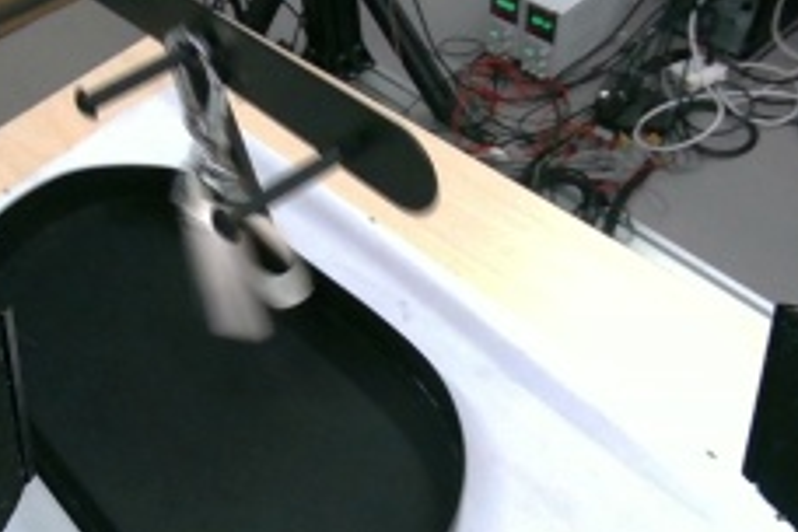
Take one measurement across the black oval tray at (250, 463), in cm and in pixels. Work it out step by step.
Real size ≈ 15.7 cm
Edges: (84, 531), (331, 284)
Size in the image = √((331 - 84)² + (531 - 284)²) = 349 px
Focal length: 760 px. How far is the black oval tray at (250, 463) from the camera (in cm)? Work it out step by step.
Depth = focal length × real size / size in the image = 760 × 15.7 / 349 = 34.2 cm
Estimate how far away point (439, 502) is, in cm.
30.7
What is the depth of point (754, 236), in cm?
113.9
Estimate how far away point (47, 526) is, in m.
0.34
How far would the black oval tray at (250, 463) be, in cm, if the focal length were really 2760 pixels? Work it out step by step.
Depth = focal length × real size / size in the image = 2760 × 15.7 / 349 = 124.2 cm
